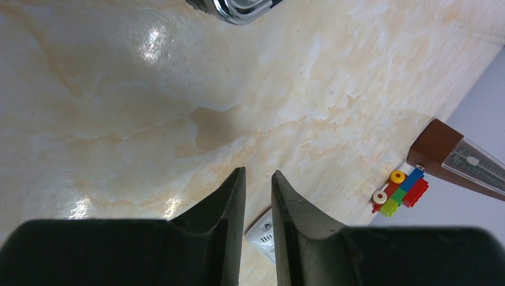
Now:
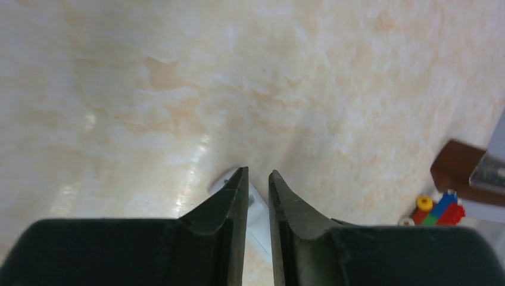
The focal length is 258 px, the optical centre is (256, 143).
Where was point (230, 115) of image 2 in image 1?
[282, 155]
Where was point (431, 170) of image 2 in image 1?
[410, 148]
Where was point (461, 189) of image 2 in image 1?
[428, 166]
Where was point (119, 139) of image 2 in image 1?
hidden
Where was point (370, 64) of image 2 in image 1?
[419, 63]
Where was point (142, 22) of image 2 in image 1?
[197, 51]
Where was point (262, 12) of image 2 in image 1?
[357, 11]
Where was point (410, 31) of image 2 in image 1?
[463, 18]
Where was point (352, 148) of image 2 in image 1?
[370, 149]
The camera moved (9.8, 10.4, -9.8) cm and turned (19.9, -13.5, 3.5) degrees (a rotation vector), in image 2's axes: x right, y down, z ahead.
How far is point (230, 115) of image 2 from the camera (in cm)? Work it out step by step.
Same point in image 1: (282, 155)
Lens distortion: small
Corrected for the turn = (282, 155) rotated by (-19.9, 13.5, -3.5) degrees = (356, 250)
Parallax in y = 250 - 115 = 135 px
Pixels from centre = 250 - 143 = 107 px
Depth = (focal length * move down - pixels from centre * move ahead) / parallax = (258 * 10.4 - 107 * (-9.8)) / 135 = (2683.2 - (-1048.6)) / 135 = 3731.8 / 135 = 27.6 cm
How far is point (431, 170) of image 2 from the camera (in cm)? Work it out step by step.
Same point in image 1: (410, 148)
Lens distortion: small
Corrected for the turn = (410, 148) rotated by (-19.9, 13.5, -3.5) degrees = (528, 239)
Parallax in x = 528 - 431 = 97 px
Pixels from centre = 528 - 256 = 272 px
Depth = (focal length * move right - pixels from centre * move ahead) / parallax = (258 * 9.8 - 272 * (-9.8)) / 97 = (2528.4 - (-2665.6)) / 97 = 5194 / 97 = 53.5 cm
